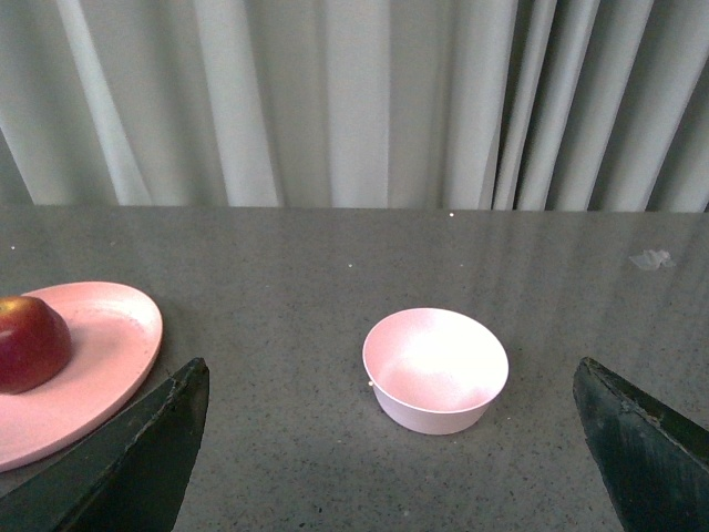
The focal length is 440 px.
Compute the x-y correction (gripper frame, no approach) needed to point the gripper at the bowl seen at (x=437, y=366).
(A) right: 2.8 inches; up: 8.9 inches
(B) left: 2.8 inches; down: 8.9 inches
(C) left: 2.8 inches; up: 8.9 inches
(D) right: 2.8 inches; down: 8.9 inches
D
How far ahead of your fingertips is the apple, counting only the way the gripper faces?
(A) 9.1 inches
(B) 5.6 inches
A
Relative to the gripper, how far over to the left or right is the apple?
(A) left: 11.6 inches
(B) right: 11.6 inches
A
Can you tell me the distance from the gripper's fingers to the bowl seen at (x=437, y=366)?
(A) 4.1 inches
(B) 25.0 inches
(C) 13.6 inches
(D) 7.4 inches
C
